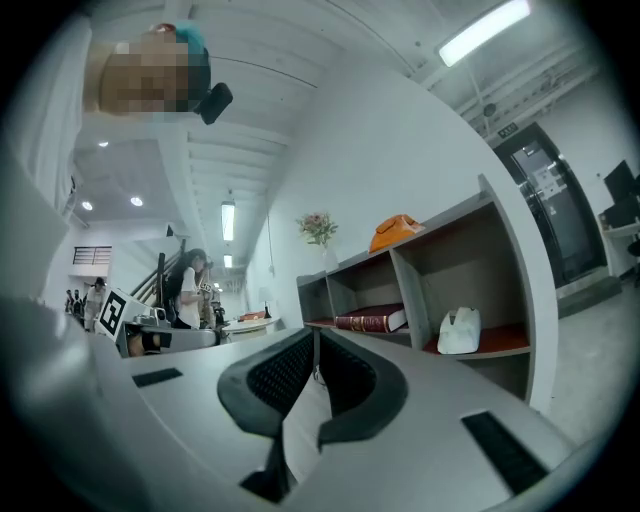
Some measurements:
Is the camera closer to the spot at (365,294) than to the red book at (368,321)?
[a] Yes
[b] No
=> b
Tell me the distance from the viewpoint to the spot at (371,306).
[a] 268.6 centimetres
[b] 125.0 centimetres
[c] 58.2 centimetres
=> c
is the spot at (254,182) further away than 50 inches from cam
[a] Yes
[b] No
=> a
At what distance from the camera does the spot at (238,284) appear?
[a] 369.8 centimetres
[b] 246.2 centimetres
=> a
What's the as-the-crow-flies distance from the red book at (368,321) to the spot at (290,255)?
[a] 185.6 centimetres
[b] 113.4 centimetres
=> b
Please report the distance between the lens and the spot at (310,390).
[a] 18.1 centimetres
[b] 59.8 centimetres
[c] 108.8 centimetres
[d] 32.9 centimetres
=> b
